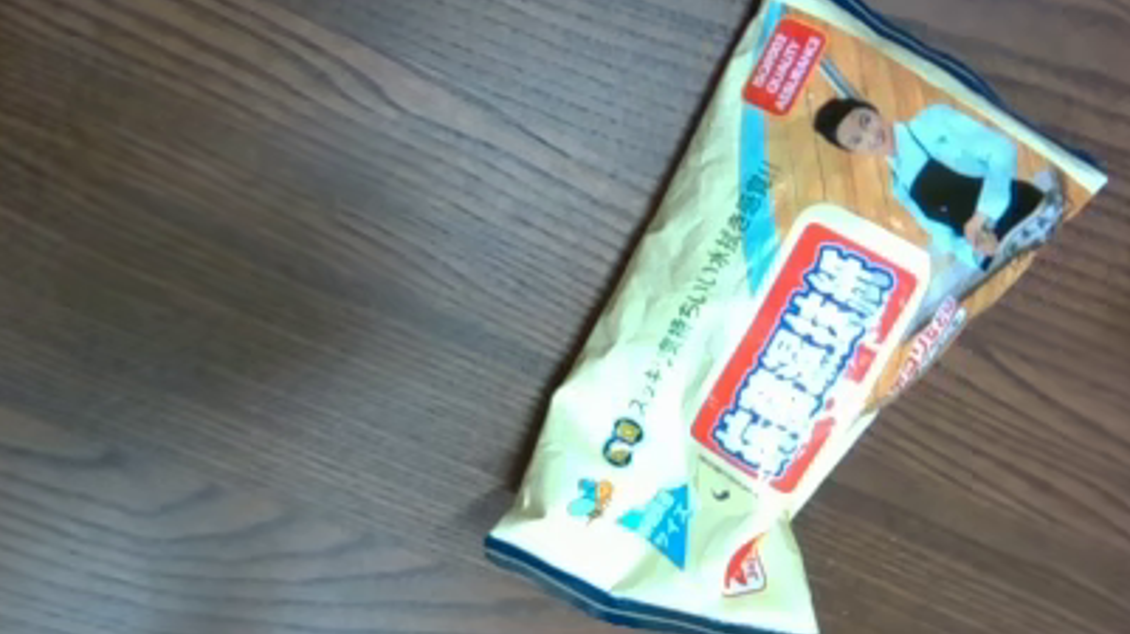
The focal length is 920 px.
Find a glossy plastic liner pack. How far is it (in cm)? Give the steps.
Pixel: (866, 201)
Edge pixels: (636, 627), (949, 56)
Size in pixels = √((949 - 636)² + (627 - 56)²) = 651 px
Real size ≈ 22.8 cm
Depth = focal length × real size / size in pixels = 920 × 22.8 / 651 = 32.2 cm
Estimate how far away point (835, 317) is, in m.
0.307
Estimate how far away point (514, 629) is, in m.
0.378
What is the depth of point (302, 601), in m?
0.362
